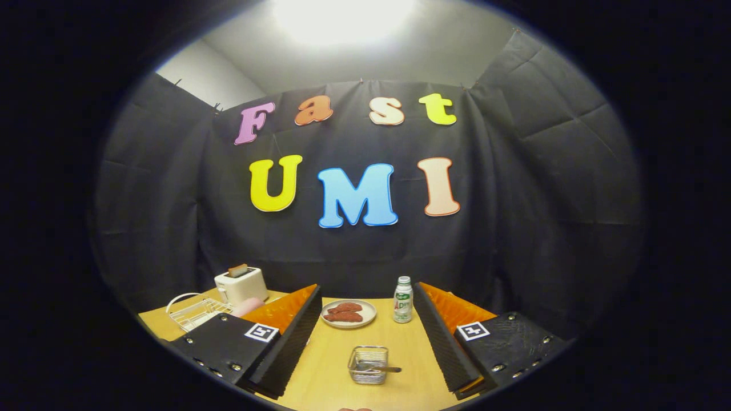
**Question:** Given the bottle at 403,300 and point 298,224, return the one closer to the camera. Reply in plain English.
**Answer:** The closer one is the bottle at 403,300.

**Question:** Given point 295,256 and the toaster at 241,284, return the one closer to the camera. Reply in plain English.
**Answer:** The closer one is the toaster at 241,284.

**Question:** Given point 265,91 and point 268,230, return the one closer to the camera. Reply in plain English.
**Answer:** The closer one is point 268,230.

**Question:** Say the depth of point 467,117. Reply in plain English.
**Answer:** Close to 818 mm.

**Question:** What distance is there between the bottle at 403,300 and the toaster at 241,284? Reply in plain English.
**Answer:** approx 547 mm

